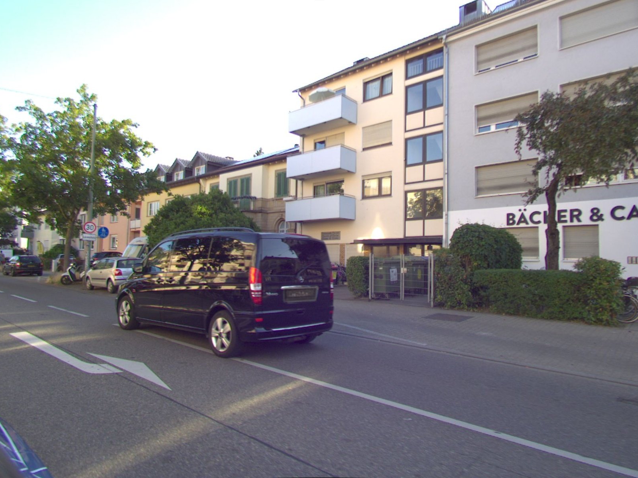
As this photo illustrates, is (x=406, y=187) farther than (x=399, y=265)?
Yes

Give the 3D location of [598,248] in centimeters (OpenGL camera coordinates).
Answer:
(1066, -35, -1510)

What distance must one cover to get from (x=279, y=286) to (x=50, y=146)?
21.2 m

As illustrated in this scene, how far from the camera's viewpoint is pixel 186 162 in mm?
38083

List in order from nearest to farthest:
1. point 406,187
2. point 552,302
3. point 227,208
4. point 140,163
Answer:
point 552,302
point 406,187
point 227,208
point 140,163

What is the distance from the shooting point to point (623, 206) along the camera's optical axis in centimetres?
1441

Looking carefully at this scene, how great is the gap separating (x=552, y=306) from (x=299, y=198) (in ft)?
59.1

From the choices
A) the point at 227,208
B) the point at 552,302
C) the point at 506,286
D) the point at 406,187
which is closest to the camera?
the point at 552,302

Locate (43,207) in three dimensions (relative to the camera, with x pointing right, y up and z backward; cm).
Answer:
(-1431, 160, -2079)

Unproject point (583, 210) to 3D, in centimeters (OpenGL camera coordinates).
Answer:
(1022, 106, -1530)

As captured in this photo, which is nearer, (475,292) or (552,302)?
(552,302)

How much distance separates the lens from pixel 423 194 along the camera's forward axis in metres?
20.0

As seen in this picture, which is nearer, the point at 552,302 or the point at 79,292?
the point at 552,302

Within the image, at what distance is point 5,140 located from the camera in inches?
878

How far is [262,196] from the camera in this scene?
1080 inches

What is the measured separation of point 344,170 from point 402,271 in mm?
10952

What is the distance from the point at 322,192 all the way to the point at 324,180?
2.96 ft

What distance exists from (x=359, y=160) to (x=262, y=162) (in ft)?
25.4

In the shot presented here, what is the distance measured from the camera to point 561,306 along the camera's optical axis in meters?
9.47

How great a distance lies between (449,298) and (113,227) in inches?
1683

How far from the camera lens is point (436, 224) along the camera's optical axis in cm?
1950

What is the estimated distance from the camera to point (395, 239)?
1994cm

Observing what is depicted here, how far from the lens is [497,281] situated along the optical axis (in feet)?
34.2
